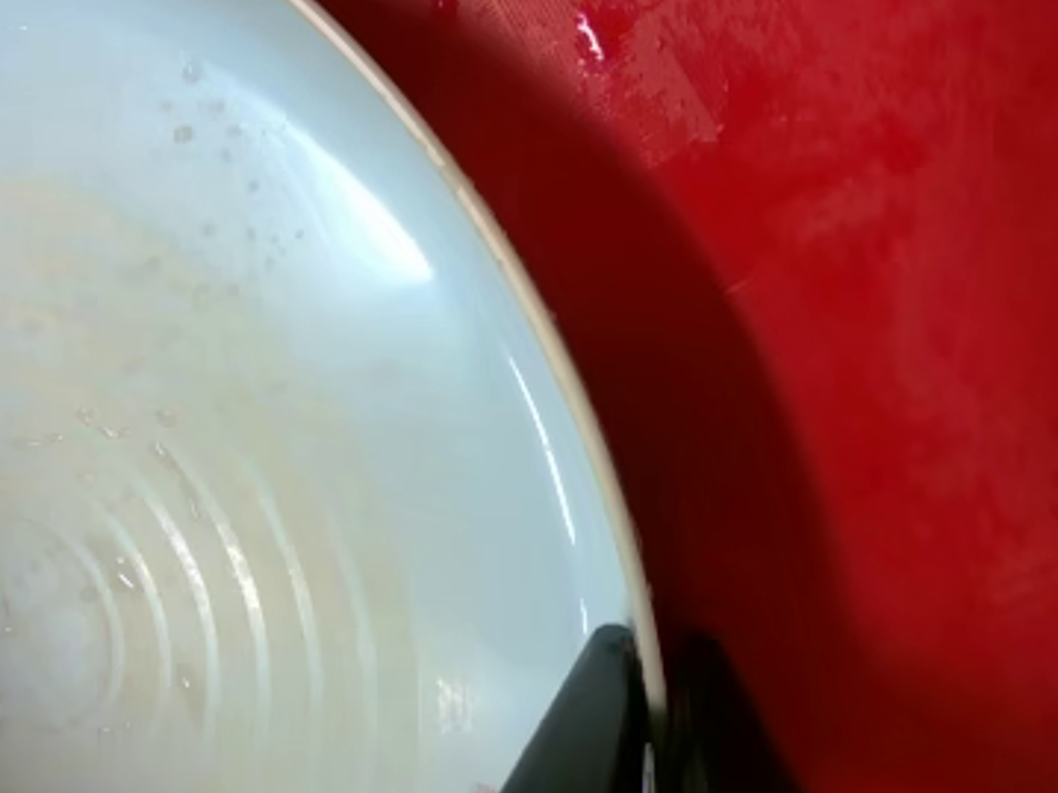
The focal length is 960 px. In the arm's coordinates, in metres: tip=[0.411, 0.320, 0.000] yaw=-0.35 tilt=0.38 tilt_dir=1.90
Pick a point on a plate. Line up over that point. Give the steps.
Plate: pixel (181, 552)
Spot straight below the gripper: (666, 642)
Offset right in the image ≈ -0.060 m
Offset up in the image ≈ 0.004 m
Image right, in the arm's axes = (cos(yaw), sin(yaw)) = (cos(-0.35), sin(-0.35)) = (0.939, -0.343)
Image up, in the arm's axes = (-sin(yaw), cos(yaw)) = (0.343, 0.939)
Move = offset right × image right + offset up × image up = -0.060 × (0.939, -0.343) + 0.004 × (0.343, 0.939) = (-0.055, 0.024) m
Target = tip + move = (0.411, 0.320) + (-0.055, 0.024) = (0.356, 0.344) m
Length of the move = √((-0.055)² + 0.024²) = 0.060 m
Already lined up (within 0.02 m)? 0.060 ≥ 0.02, so no
